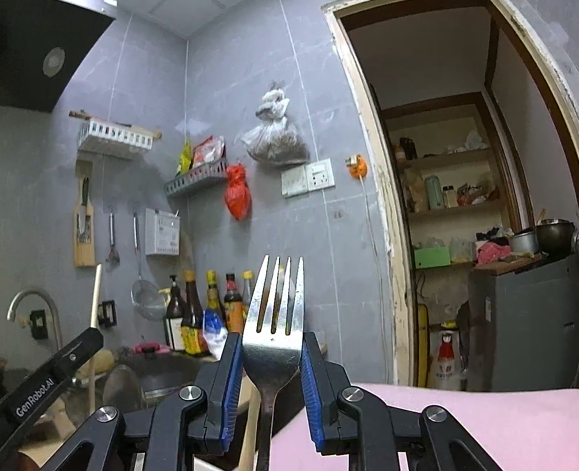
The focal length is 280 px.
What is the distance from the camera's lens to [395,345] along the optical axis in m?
0.705

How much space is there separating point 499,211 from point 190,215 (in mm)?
1993

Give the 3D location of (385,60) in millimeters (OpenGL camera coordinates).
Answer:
(708, 1273, -1659)

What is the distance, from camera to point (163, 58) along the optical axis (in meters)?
1.084

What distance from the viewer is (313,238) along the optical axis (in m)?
0.836

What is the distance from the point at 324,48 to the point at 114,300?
3.674 feet

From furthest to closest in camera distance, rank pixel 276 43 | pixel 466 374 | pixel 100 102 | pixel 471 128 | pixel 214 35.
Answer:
pixel 471 128, pixel 466 374, pixel 214 35, pixel 276 43, pixel 100 102

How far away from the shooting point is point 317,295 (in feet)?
2.684

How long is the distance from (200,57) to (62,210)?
101.2 cm

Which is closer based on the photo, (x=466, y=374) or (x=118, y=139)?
(x=118, y=139)

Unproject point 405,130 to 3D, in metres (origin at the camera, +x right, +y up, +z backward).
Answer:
(0.915, 0.837, -1.970)

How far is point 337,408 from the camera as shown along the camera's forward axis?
0.069m

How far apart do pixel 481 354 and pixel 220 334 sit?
3.830 feet

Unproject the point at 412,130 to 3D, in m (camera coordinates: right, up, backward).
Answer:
(0.966, 0.840, -1.947)

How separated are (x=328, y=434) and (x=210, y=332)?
30.53 inches

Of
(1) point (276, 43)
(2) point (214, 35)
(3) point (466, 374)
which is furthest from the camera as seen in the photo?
(3) point (466, 374)

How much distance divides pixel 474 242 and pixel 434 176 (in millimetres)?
557

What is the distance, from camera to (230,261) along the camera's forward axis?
97.8cm

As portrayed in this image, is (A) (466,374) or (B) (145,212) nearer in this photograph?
(B) (145,212)

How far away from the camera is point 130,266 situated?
2.717 feet

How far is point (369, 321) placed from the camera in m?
0.740

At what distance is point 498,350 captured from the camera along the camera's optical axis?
2.635ft
